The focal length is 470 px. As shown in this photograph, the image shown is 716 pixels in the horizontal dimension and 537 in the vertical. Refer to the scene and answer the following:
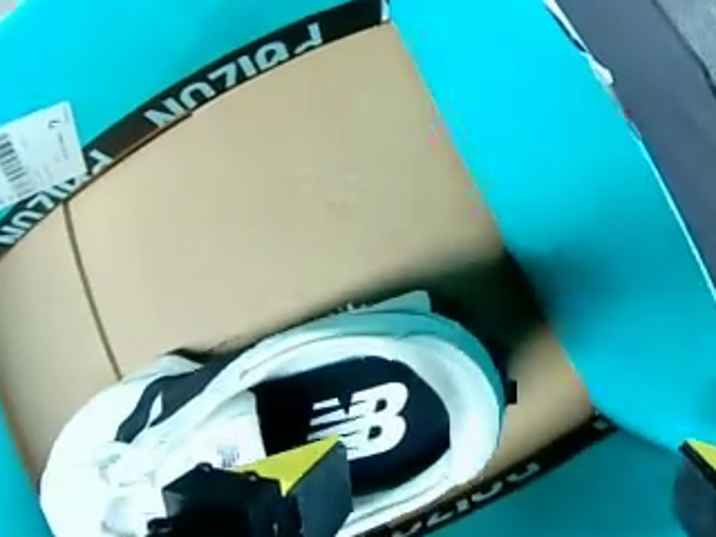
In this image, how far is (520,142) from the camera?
0.167 m

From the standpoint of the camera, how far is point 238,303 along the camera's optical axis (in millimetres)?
262

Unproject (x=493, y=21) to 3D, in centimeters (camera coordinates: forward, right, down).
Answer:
(13.8, 4.0, -8.3)

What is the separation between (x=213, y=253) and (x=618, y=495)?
23.9 cm

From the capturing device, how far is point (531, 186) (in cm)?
17.7

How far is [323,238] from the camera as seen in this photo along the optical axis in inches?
10.18

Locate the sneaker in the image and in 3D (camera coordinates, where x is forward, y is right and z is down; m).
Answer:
(291, 419), at (0.209, -0.033, 0.068)

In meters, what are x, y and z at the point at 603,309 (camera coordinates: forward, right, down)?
(0.162, 0.093, 0.016)

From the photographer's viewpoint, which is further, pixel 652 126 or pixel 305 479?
pixel 652 126

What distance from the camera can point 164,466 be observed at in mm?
181

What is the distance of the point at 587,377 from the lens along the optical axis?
0.215 meters

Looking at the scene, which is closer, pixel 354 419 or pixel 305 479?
pixel 305 479

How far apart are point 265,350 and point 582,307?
131 mm

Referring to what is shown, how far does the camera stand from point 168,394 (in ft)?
0.655

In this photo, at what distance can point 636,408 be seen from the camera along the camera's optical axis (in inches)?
6.75

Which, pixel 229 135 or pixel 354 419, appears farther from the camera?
pixel 229 135

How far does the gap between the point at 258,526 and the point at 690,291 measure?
0.116 metres

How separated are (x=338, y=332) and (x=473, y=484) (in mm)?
133
